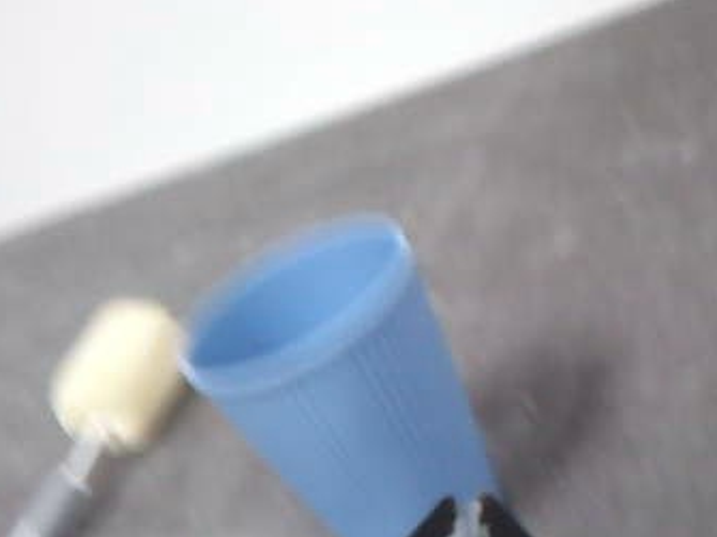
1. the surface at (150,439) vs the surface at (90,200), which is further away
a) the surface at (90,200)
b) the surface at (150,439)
a) the surface at (90,200)
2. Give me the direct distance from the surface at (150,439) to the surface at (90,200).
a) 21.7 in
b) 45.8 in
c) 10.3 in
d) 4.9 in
a) 21.7 in
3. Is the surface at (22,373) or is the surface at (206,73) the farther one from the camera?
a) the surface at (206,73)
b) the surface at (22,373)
a) the surface at (206,73)
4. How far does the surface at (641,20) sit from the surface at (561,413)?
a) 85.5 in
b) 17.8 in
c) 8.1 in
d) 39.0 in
b) 17.8 in
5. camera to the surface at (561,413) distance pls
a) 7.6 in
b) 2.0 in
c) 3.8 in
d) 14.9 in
d) 14.9 in
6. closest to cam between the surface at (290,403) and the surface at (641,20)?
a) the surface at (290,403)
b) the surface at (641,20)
a) the surface at (290,403)
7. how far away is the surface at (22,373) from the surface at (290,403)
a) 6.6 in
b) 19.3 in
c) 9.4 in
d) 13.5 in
b) 19.3 in
